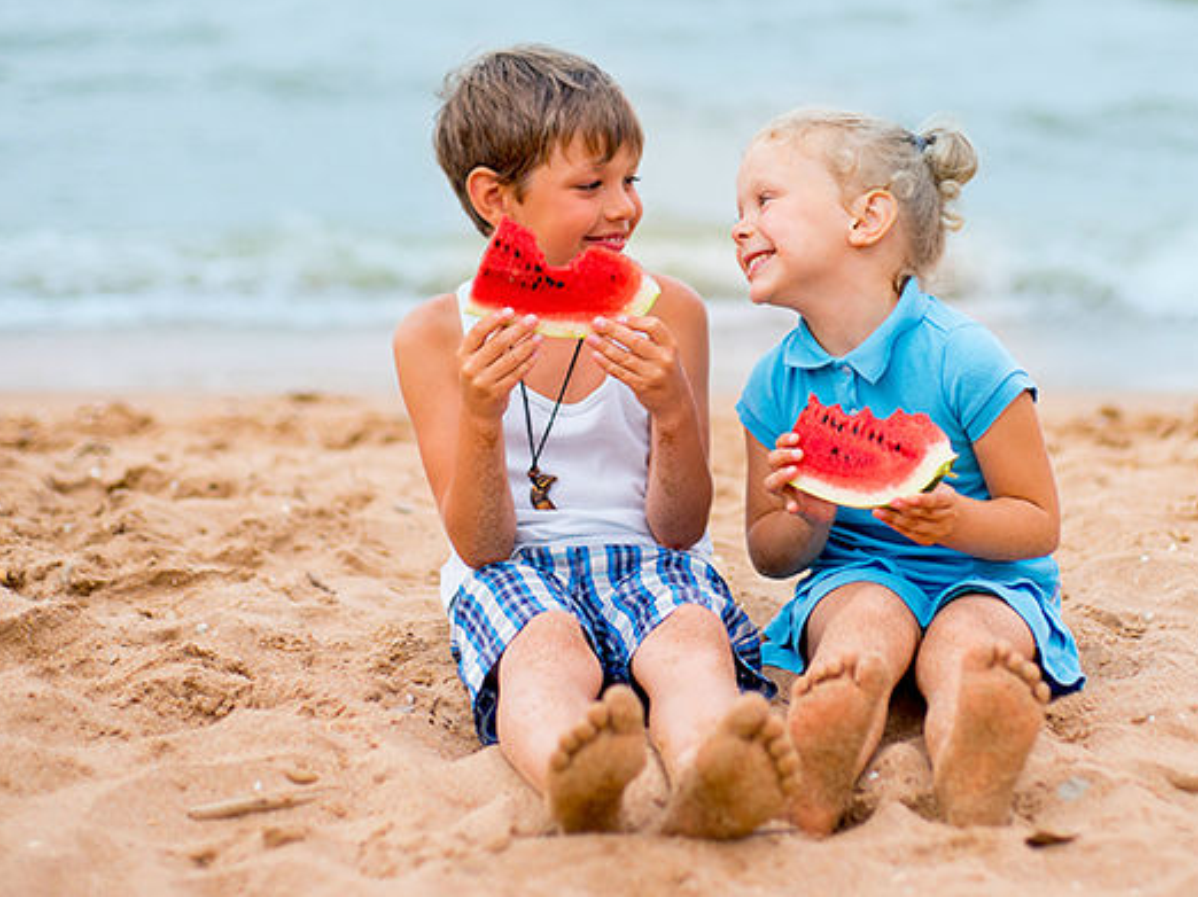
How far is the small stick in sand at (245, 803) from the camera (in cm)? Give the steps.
Endpoints: (186, 816), (319, 794)
Physical span ≈ 29.4 cm
Span in pixels = √((319 - 186)² + (816 - 794)²) = 135 px
Focal length ≈ 1350 px
Distance from the camera = focal length × physical span / span in pixels = 1350 × 29.4 / 135 = 294.0 cm
